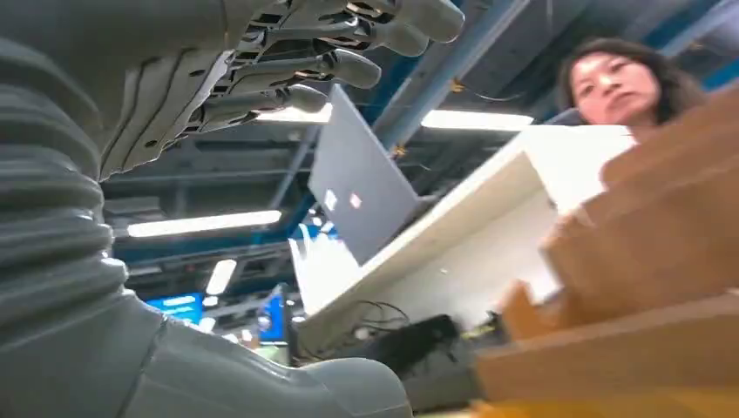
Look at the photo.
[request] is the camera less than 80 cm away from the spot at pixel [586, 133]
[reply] yep
